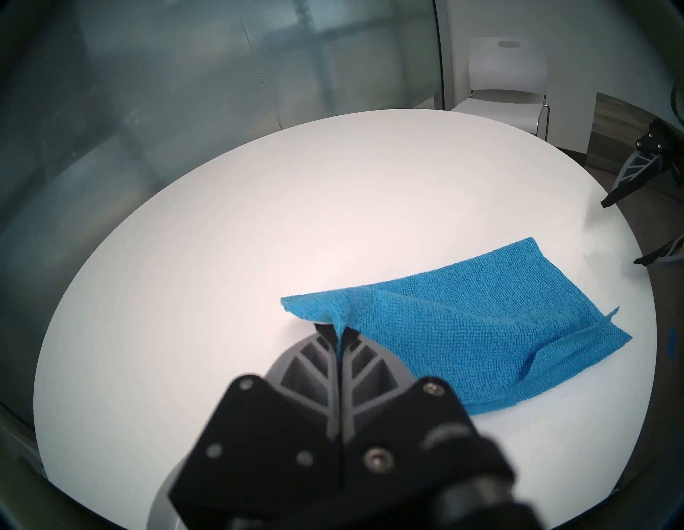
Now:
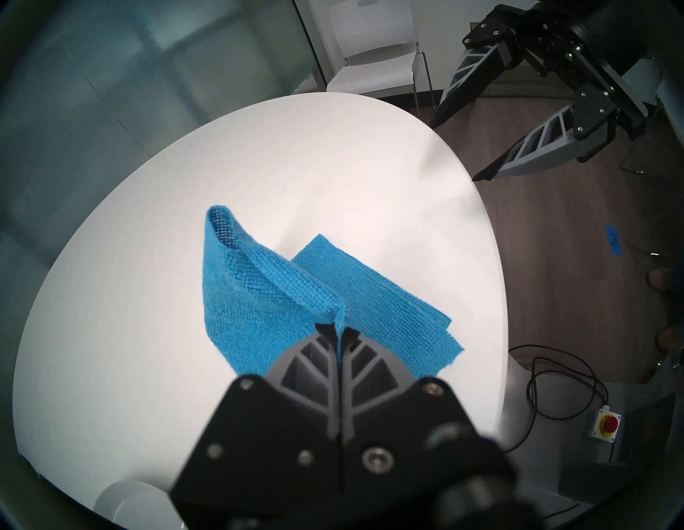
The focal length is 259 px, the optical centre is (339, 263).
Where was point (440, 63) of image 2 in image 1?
[560, 123]
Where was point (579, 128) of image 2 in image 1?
out of view
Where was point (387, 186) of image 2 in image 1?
[561, 226]
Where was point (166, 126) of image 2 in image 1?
[299, 103]
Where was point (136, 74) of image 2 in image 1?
[287, 44]
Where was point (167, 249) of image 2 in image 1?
[322, 213]
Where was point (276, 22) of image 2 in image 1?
[417, 37]
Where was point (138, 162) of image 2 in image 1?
[266, 126]
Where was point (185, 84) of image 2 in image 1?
[326, 70]
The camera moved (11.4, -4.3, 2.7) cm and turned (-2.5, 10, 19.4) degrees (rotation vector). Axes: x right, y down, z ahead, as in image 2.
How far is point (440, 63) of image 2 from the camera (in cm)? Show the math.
In image 1: (560, 123)
Lens distortion: too large to triangulate
Depth ≈ 142.4 cm
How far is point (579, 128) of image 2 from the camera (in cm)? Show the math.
In image 1: out of view, so can't triangulate
Depth ≈ 11.9 cm
